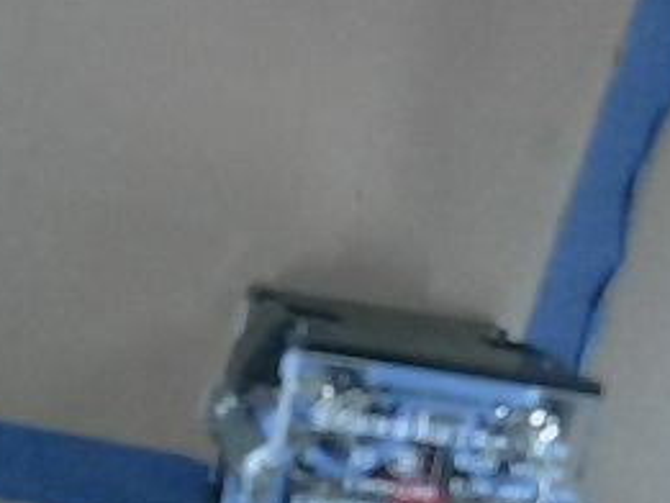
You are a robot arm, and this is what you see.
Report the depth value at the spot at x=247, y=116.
The camera is 139 millimeters from the spot at x=247, y=116.
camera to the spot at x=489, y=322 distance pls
About 151 millimeters.
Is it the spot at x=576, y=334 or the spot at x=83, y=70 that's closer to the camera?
Looks like the spot at x=83, y=70.
